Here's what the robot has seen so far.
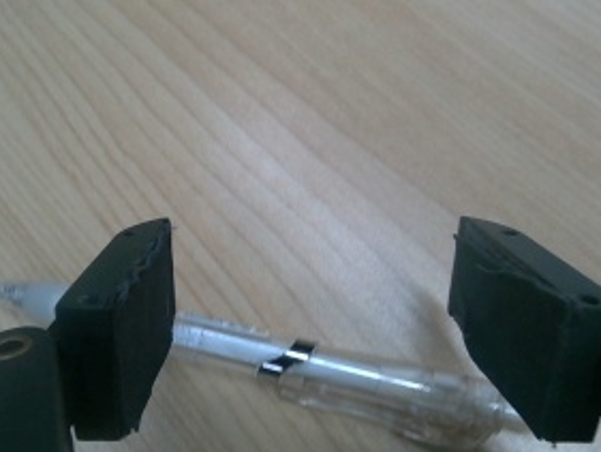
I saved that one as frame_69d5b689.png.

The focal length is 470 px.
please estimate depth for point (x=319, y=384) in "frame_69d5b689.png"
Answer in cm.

About 11.2 centimeters.

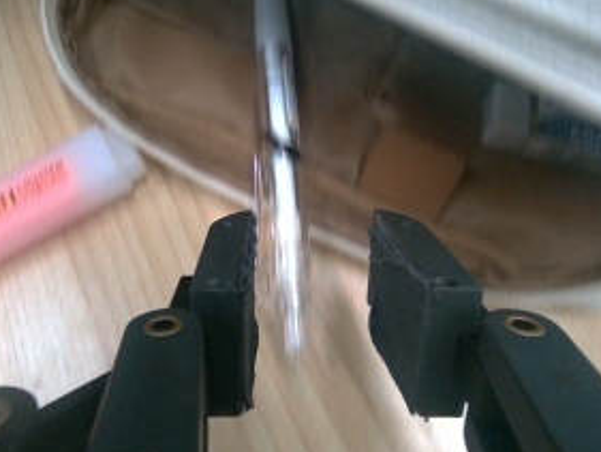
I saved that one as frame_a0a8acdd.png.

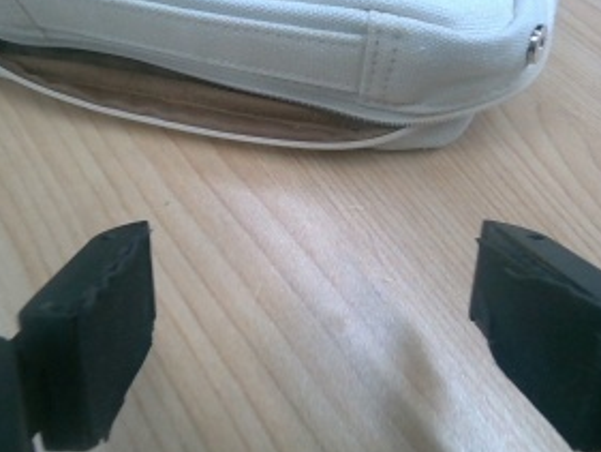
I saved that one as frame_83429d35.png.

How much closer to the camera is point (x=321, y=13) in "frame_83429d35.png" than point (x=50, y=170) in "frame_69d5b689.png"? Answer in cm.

3.0 centimeters.

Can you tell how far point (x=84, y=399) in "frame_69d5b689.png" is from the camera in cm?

About 6.7 centimeters.

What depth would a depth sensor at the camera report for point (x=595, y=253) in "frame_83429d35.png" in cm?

About 14.6 centimeters.

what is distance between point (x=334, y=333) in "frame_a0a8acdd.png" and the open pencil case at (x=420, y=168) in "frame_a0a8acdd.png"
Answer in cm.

About 5.3 centimeters.

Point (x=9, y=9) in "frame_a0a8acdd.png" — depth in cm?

About 18.7 centimeters.

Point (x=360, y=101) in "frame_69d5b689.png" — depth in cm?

About 15.4 centimeters.

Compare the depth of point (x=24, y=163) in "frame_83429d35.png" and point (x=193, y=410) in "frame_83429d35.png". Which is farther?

Point (x=24, y=163) in "frame_83429d35.png".

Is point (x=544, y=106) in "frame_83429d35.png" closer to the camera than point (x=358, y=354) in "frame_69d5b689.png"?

No.

